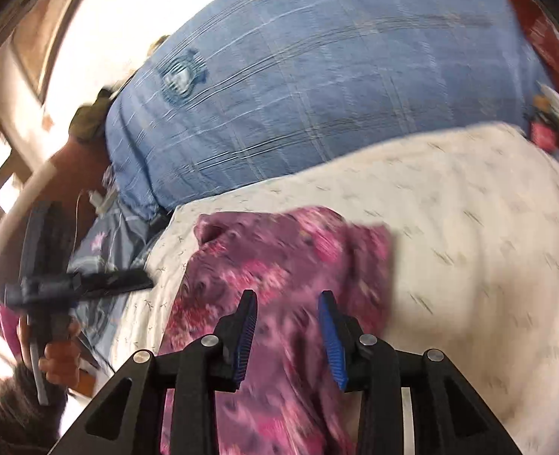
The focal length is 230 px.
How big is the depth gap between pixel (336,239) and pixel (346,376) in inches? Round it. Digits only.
5
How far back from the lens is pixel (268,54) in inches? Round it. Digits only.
12
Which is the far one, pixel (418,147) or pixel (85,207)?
pixel (85,207)
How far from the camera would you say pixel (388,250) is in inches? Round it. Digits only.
7
